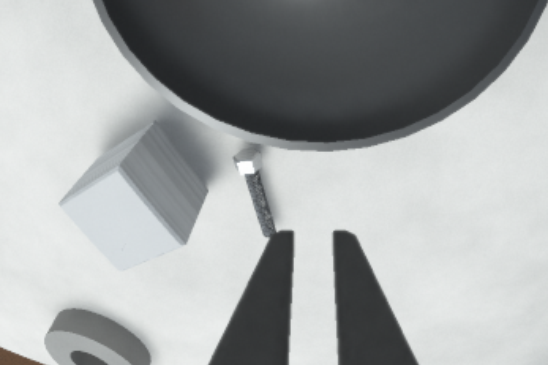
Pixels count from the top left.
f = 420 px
1. what's the forward distance to the roll of tape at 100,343 from the fingertips along the gripper's pointing direction
No need to be exact. Say it as you would aloud.
Six centimetres
2. I want to point straight at the roll of tape. In my camera view, up or down?
Down
3. Is the cube left or right of the gripper, and by how much? No need to be exact. Say it as you would aloud.
Left by six centimetres
4. TCP to the point at 455,46, side/vertical/depth components? No need to be exact. Say it as you would aloud.
Right by four centimetres, then up by two centimetres, then forward by six centimetres
5. Figure out whether the roll of tape lies left or right of the hand.
Left
